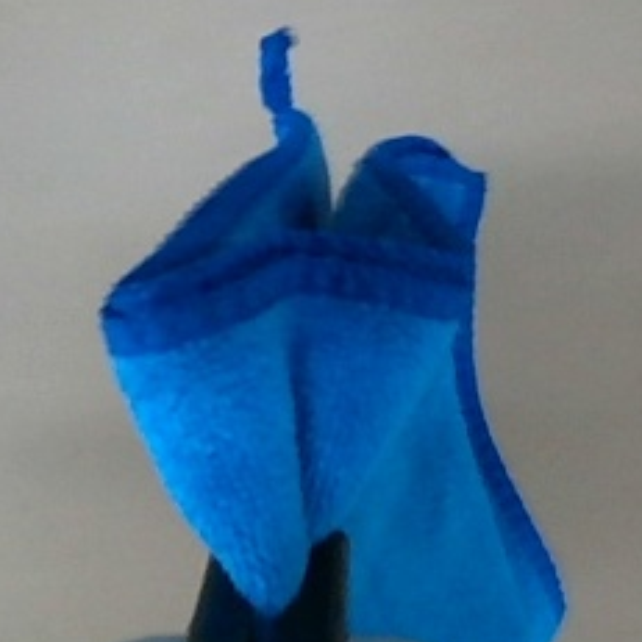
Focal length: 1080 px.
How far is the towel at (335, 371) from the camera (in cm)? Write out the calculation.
True size ≈ 4.9 cm
Opposite edges: (132, 410), (471, 346)
Size in the image = sqrt((471 - 132)^2 + (410 - 346)^2) = 345 px
Distance from the camera = focal length * true size / size in the image = 1080 * 4.9 / 345 = 15.3 cm
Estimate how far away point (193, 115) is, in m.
0.565
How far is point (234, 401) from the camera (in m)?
0.139
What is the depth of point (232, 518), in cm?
13.7
